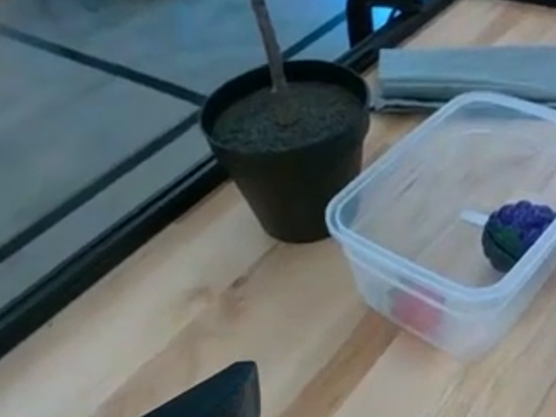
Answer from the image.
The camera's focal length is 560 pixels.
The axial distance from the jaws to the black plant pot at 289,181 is 0.282 m.
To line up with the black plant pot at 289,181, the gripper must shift left.
